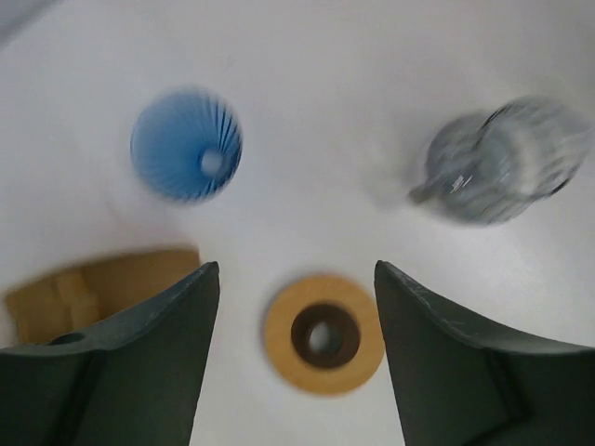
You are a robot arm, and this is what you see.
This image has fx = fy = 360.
what is distance of the blurred mug @ (503, 163) to the camera
Tell me briefly. -> Roughly 26.7 cm from the viewpoint.
What's the length of the vector from the blurred mug @ (503, 163) to the dripper @ (186, 144)? Tell me briefly. -> Best guess: 26.3 cm.
Tell me if the spot at pixel (125, 282) is beyond 22 cm from the camera. Reply YES or NO. -> YES
What is the depth value of the dripper @ (186, 144)? Tell me briefly. -> It's 33.0 cm away.
The spot at pixel (402, 101) — depth? Tell me briefly. -> Depth: 37.1 cm.
Depth difference? the spot at pixel (156, 230) vs. the spot at pixel (125, 277). Tell me briefly. -> Approximately 8.1 cm.
